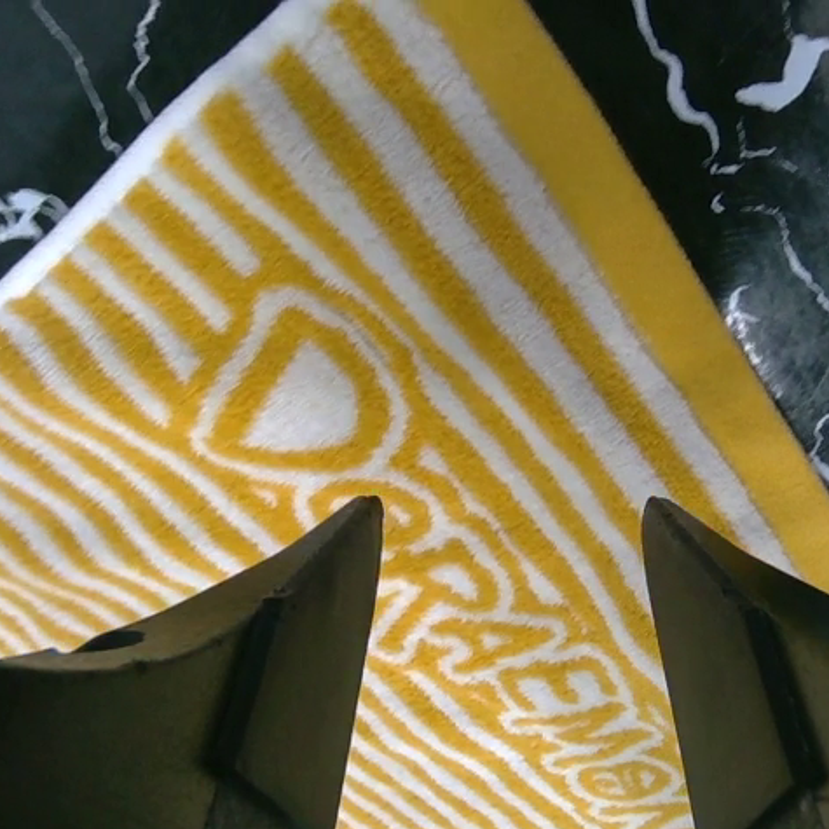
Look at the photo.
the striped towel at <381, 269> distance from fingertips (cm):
6.2
